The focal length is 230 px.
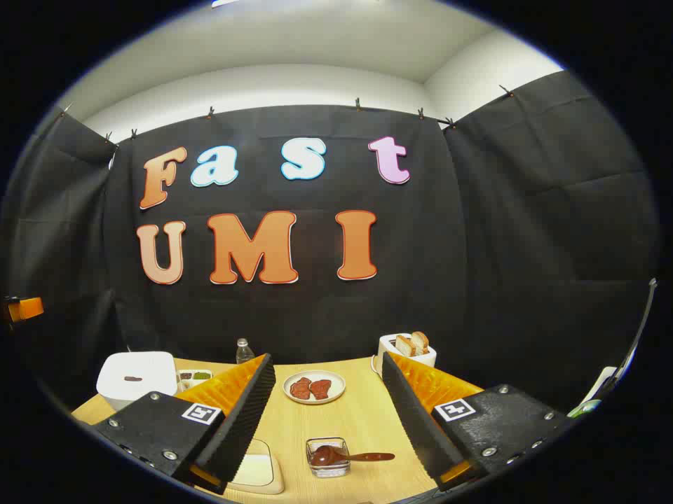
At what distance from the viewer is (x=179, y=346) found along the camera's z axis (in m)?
0.798

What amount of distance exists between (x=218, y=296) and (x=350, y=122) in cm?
111.5

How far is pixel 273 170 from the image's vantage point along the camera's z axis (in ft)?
2.872

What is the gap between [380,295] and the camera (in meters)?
0.929

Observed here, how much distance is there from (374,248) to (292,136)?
0.685 metres

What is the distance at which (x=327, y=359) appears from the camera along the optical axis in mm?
879

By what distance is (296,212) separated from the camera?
886 mm

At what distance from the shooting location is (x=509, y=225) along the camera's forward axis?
71.4 cm

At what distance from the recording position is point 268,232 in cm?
85.7

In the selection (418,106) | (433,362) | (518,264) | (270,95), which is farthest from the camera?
(418,106)

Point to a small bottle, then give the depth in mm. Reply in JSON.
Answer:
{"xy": [243, 350], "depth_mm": 570}

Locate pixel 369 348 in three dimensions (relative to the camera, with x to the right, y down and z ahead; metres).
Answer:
(0.150, 0.485, 0.911)

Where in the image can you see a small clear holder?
(328,458)

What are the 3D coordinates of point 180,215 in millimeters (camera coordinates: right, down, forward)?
(-698, -194, 821)

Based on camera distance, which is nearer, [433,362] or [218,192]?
[433,362]

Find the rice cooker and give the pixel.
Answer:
[137, 378]

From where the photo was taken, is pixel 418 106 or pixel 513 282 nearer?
pixel 513 282

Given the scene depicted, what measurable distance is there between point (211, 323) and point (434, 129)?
63.15 inches

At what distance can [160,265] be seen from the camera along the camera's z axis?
80.3cm

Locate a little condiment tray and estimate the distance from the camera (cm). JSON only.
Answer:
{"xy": [195, 376], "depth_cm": 57.1}

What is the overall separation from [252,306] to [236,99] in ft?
4.273
